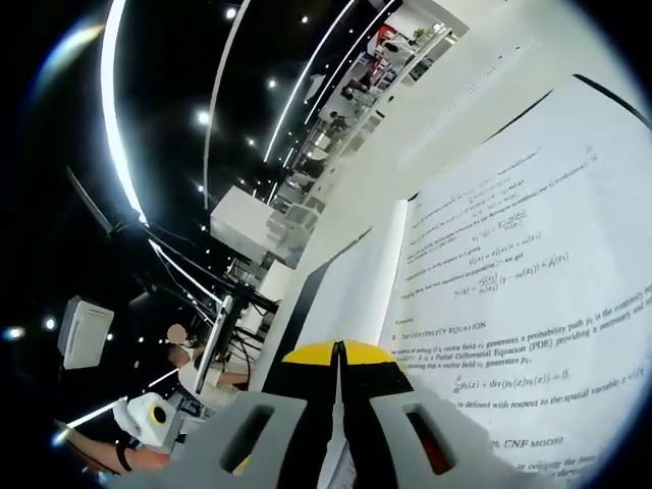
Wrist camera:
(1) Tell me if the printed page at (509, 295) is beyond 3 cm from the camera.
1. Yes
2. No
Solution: 1
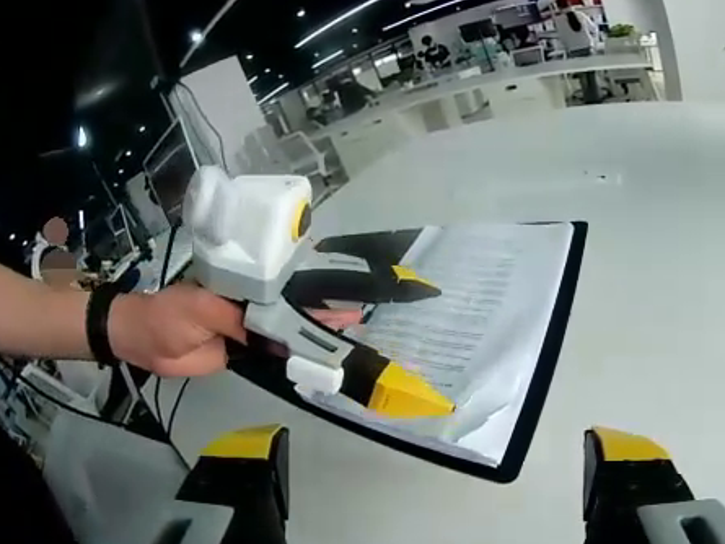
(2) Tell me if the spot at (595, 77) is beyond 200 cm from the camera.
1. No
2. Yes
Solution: 2
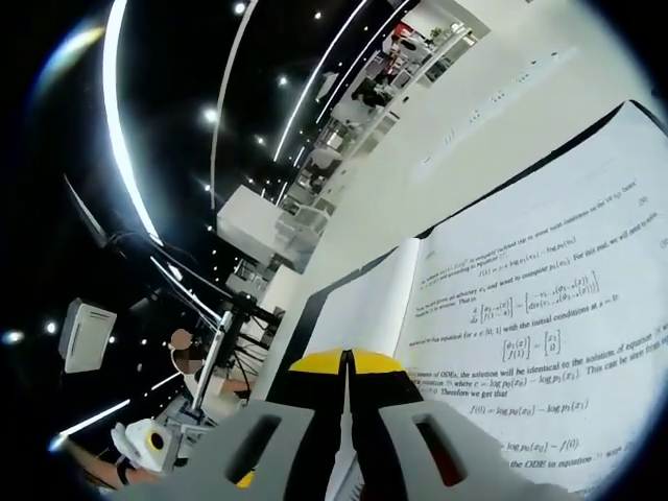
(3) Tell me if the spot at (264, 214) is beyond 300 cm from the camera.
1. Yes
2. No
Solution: 1
